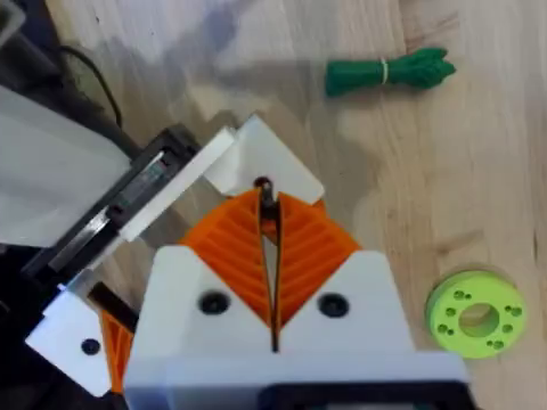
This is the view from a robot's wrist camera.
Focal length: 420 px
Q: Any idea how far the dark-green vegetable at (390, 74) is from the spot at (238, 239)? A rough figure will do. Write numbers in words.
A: Twenty-five centimetres.
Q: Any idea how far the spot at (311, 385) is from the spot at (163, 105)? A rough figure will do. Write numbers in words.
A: Thirty-three centimetres.
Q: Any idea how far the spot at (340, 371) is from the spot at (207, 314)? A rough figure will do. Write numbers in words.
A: Four centimetres.
